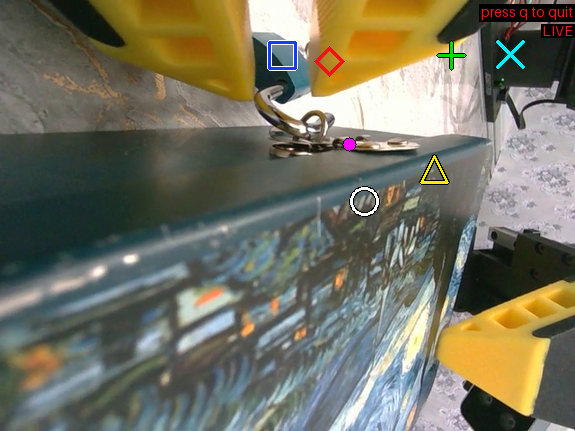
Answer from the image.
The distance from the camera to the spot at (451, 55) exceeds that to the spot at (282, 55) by 194 mm.
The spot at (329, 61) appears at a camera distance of 71 mm.
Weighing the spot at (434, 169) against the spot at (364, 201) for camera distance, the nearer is the spot at (364, 201).
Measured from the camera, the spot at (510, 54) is 399 mm away.
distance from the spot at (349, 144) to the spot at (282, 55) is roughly 40 mm
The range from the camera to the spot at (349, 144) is 86 mm.
